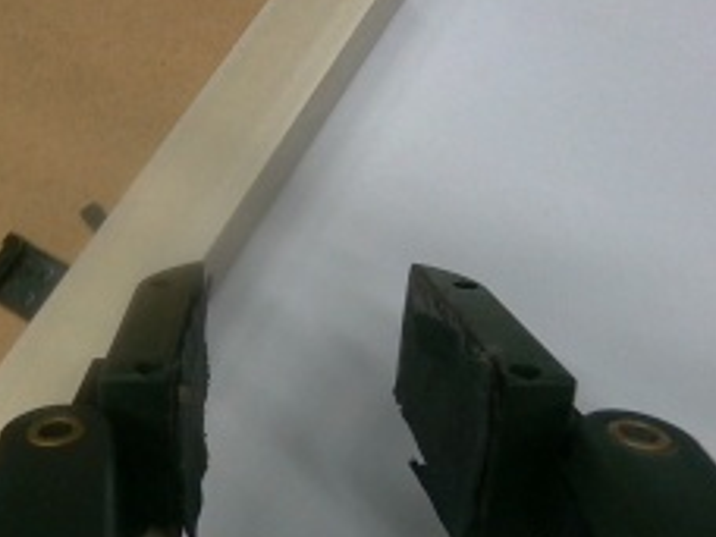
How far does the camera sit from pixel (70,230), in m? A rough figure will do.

Roughly 0.14 m.

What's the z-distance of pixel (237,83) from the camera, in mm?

Maybe 153 mm.

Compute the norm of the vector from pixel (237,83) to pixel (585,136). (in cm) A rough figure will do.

Roughly 8 cm.

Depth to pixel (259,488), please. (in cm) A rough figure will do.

It's about 13 cm away.

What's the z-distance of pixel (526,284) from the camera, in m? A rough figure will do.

Close to 0.16 m.

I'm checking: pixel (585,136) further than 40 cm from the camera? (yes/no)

No.

